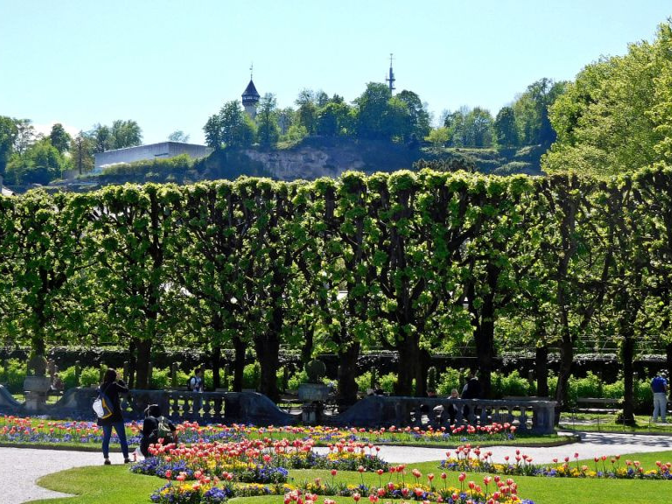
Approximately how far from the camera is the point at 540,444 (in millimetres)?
26935

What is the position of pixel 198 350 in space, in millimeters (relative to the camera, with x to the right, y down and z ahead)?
(-6216, 4440, 49917)

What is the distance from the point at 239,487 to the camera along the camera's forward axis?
1680 cm

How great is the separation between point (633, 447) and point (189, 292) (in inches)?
673

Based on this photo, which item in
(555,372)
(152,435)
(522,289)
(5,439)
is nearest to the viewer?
(152,435)

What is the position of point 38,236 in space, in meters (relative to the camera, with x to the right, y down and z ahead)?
(-10.56, -0.54, 39.19)

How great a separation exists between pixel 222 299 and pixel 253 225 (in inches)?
108

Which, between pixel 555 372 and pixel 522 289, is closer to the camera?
pixel 522 289

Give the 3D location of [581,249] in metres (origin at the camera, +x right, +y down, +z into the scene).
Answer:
(7.81, -0.07, 35.32)

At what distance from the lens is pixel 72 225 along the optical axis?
128ft

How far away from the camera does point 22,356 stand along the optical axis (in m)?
54.9

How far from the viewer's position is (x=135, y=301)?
36.9 m

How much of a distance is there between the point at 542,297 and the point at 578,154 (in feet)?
91.1

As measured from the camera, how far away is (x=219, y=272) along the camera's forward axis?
3691 cm

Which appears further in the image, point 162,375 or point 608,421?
point 162,375

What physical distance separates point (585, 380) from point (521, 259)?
9875mm

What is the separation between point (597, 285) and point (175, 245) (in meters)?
14.1

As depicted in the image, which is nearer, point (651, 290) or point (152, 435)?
point (152, 435)

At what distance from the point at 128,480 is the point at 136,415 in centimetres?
1446

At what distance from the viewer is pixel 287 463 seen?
19821 millimetres

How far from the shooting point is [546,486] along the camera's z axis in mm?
17921

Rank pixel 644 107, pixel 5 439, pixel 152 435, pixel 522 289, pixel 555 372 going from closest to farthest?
1. pixel 152 435
2. pixel 5 439
3. pixel 522 289
4. pixel 555 372
5. pixel 644 107

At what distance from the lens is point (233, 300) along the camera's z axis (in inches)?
1591
